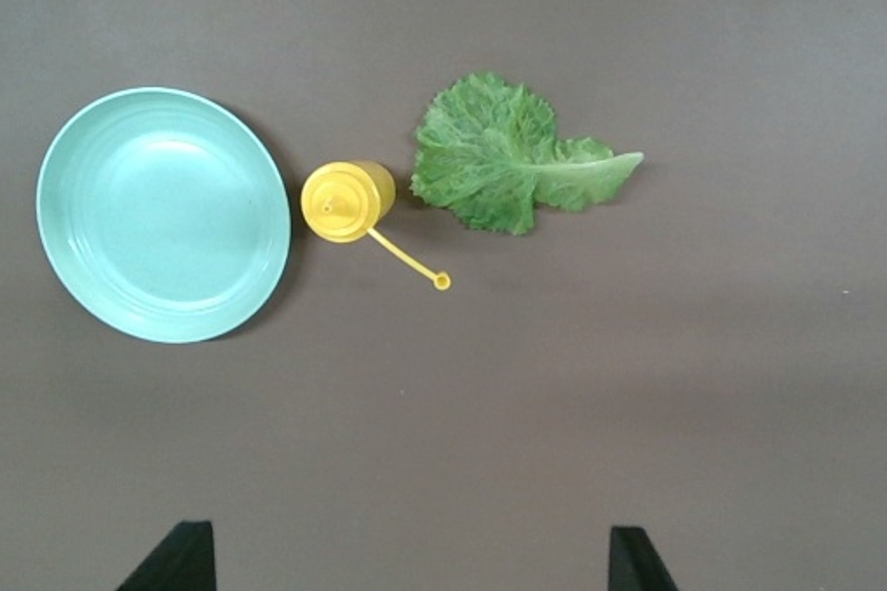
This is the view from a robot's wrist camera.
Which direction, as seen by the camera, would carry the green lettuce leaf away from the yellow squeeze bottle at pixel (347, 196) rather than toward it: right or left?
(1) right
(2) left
(1)

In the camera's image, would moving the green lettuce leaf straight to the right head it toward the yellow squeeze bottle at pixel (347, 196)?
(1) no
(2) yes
(1)

